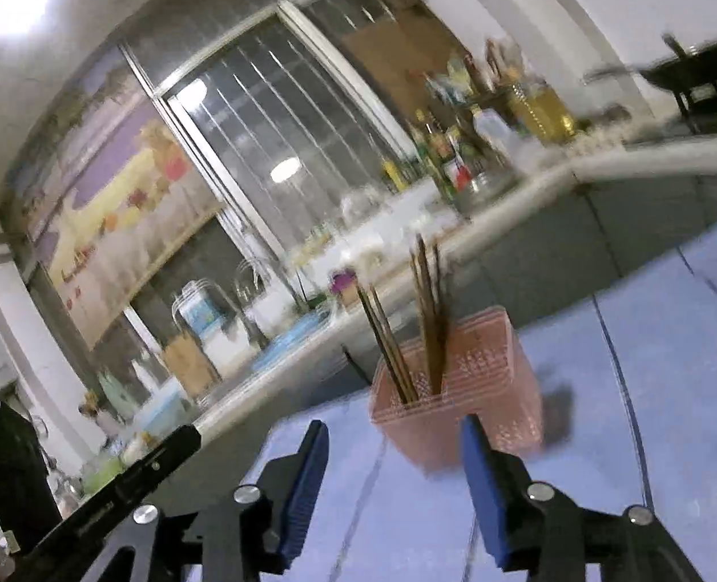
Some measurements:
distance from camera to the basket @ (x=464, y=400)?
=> Roughly 29.0 cm.
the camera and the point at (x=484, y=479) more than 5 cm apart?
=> Yes.
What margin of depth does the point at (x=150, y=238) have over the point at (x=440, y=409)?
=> Roughly 108.3 cm.
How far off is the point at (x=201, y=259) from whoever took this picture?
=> Roughly 144.0 cm.
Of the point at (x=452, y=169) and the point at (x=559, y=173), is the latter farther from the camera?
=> No.
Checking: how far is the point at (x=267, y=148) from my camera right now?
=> Roughly 151.4 cm.
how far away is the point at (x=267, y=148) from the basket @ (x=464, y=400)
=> Roughly 153.7 cm.
